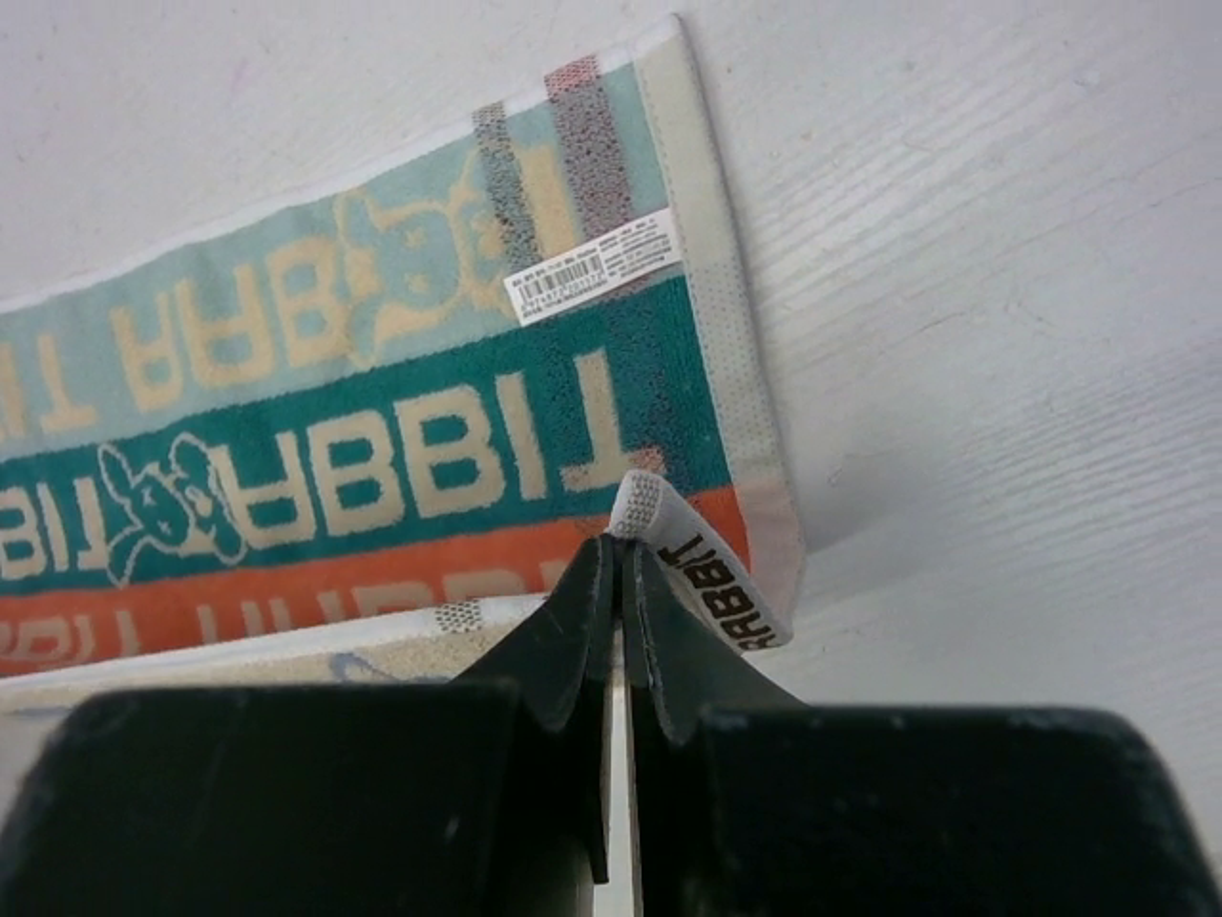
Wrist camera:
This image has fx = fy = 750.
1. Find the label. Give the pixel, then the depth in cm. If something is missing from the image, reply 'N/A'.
x=592, y=264, 22.0 cm
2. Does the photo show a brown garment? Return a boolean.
False
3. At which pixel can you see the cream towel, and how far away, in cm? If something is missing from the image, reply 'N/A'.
x=382, y=459, 26.0 cm
